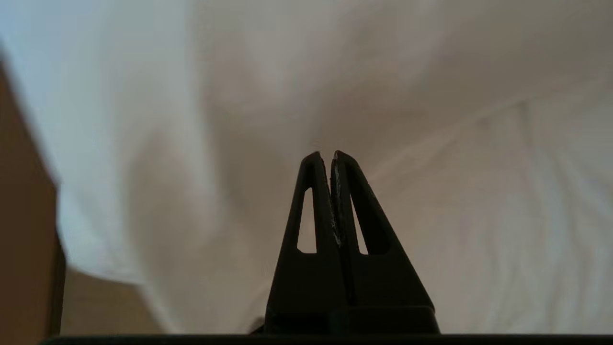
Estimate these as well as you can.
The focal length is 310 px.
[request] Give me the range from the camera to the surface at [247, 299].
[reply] 25.1 cm
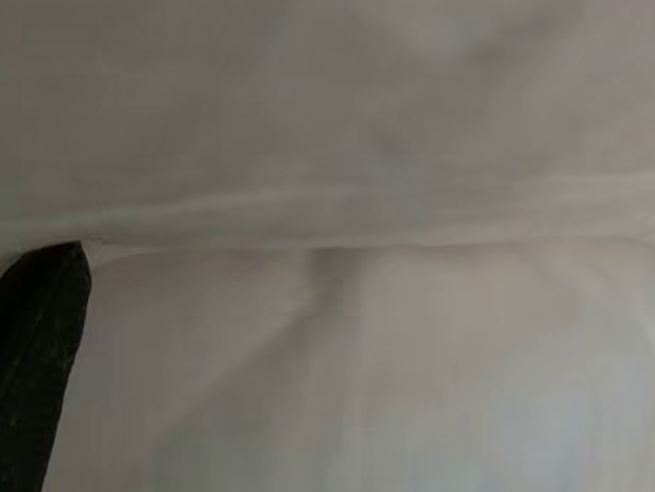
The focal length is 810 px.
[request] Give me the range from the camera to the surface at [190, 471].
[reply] 15.4 cm
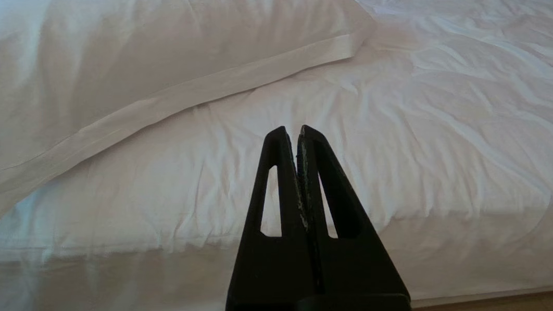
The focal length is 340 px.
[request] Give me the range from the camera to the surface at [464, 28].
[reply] 83.0 cm
